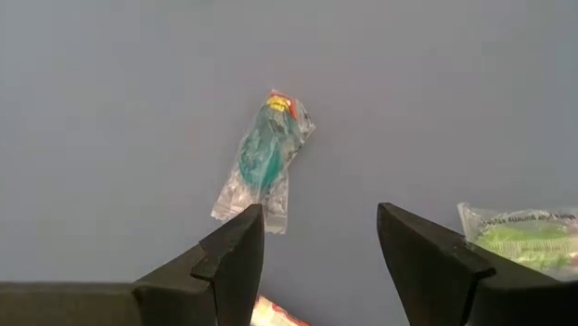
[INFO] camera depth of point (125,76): 162 mm
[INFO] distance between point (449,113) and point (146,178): 162 mm
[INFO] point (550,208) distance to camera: 150 mm
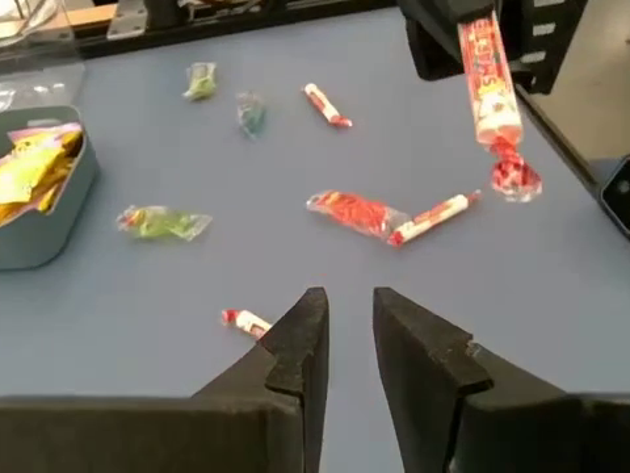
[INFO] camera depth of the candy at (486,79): 123 mm
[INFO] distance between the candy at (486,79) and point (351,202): 227 mm
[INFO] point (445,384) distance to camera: 62 mm
